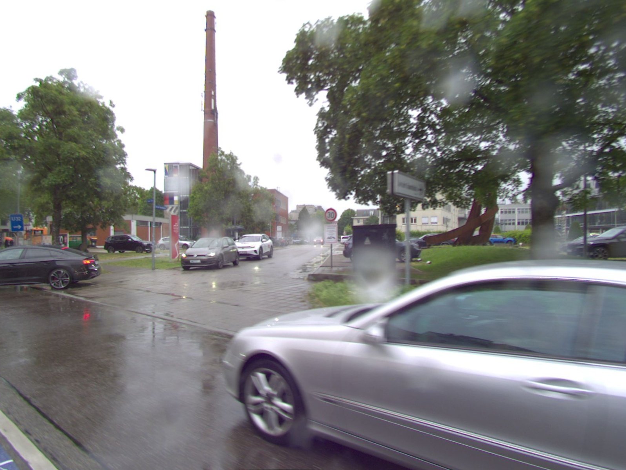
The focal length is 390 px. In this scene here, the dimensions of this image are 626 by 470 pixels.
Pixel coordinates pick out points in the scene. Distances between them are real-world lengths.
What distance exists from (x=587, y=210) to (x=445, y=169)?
7207 mm

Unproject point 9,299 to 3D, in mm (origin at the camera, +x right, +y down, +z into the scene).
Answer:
(-8441, 1732, 10266)

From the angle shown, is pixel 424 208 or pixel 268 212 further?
pixel 268 212

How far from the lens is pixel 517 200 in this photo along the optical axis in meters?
17.3

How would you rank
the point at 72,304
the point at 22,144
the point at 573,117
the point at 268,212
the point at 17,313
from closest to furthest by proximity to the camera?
the point at 573,117 < the point at 17,313 < the point at 72,304 < the point at 22,144 < the point at 268,212

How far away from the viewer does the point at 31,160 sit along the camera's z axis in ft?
48.9

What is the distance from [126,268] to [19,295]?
883 centimetres

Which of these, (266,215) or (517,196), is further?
(266,215)

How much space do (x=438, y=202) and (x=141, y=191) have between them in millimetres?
25294

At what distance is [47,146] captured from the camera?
15363 millimetres

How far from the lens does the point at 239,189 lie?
3350 cm

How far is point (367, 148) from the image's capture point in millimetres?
9310

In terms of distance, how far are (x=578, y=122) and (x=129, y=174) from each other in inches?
674

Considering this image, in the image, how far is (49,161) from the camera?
16330 millimetres

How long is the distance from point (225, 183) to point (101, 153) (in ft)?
52.8

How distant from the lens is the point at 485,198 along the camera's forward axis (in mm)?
16481

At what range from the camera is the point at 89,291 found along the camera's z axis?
1143 cm

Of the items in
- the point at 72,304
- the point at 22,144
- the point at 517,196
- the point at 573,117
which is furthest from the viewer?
the point at 517,196

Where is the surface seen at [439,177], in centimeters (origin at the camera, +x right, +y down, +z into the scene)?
(456, -203, 1449)

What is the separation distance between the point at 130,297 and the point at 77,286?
4.00m

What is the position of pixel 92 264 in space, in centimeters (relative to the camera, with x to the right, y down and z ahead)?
(-737, 98, 1252)

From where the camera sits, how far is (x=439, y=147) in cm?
1352

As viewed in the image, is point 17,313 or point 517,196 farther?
point 517,196
